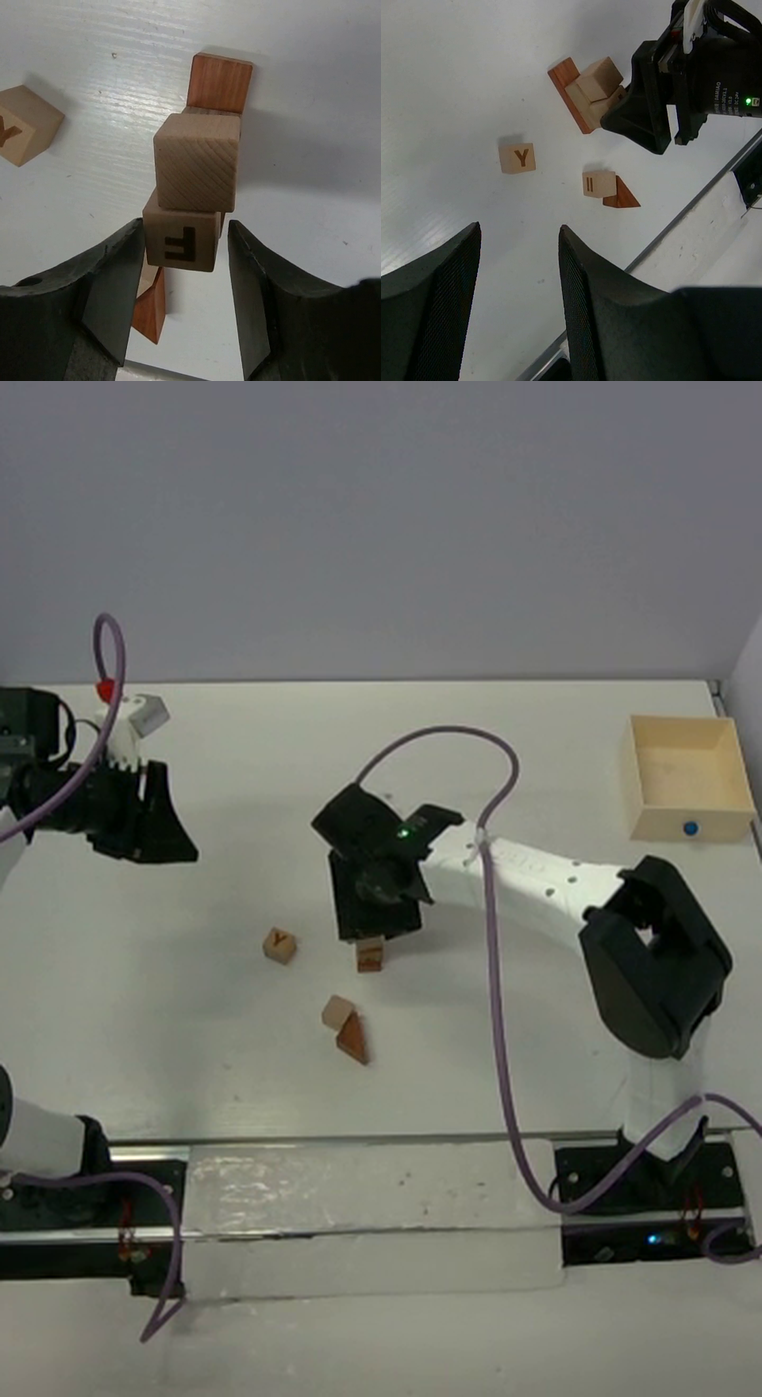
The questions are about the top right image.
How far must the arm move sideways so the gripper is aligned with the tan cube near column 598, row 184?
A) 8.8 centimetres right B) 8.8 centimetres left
A) 8.8 centimetres right
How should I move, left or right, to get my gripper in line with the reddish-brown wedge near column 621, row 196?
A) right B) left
A) right
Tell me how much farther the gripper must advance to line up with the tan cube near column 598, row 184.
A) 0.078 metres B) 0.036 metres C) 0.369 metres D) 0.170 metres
D) 0.170 metres
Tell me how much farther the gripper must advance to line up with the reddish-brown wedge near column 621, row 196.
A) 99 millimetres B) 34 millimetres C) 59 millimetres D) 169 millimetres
D) 169 millimetres
